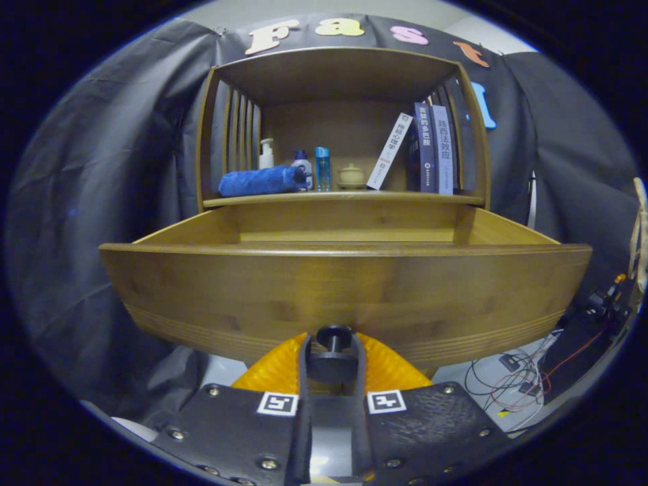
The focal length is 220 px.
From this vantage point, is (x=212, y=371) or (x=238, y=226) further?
(x=212, y=371)

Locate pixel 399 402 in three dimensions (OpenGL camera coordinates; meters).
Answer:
(0.028, -0.069, -0.058)

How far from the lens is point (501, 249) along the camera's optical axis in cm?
12.2

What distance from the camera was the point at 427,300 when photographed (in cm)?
13.6

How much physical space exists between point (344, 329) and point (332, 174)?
62.2cm

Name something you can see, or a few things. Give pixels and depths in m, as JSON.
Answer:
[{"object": "round knob", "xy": [333, 334], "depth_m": 0.140}]

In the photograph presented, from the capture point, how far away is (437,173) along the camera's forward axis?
42.3cm

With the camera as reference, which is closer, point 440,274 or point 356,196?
point 440,274

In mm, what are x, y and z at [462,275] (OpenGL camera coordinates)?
(94, -25, -128)

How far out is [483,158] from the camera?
0.297 meters

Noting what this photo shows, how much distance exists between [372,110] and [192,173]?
2.246 ft

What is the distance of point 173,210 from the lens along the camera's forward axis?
2.248ft

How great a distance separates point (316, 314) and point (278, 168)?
0.367 m

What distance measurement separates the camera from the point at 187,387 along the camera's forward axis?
0.527 meters

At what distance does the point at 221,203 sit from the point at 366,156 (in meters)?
0.487

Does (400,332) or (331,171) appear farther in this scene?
(331,171)

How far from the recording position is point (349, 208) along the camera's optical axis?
42.9cm

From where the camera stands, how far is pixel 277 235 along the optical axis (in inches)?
18.43
